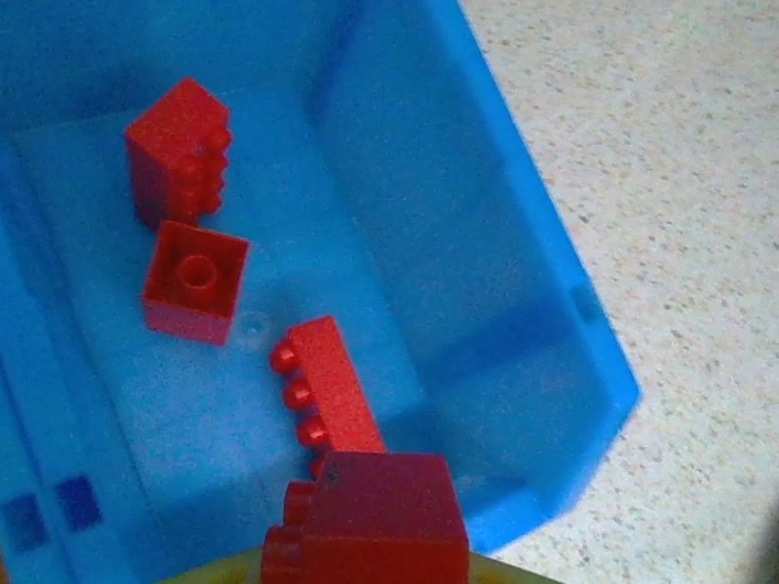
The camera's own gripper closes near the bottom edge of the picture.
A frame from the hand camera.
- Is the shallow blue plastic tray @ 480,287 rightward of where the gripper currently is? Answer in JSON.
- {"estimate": true}
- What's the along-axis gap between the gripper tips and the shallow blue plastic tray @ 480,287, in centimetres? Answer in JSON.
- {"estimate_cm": 12.8}
